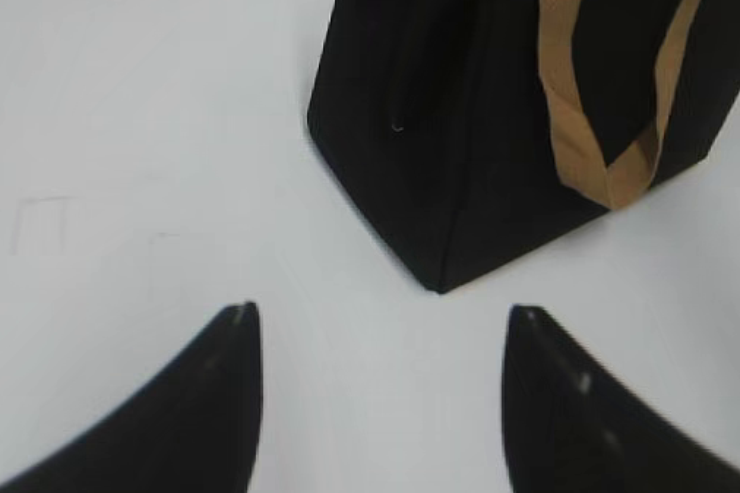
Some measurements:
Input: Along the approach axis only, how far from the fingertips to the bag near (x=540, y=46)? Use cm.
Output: 20.7 centimetres forward.
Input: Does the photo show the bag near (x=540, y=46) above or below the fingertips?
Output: In the photo, the bag near (x=540, y=46) is above the fingertips.
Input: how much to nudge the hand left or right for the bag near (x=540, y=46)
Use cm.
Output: It comes to 6.9 centimetres right.
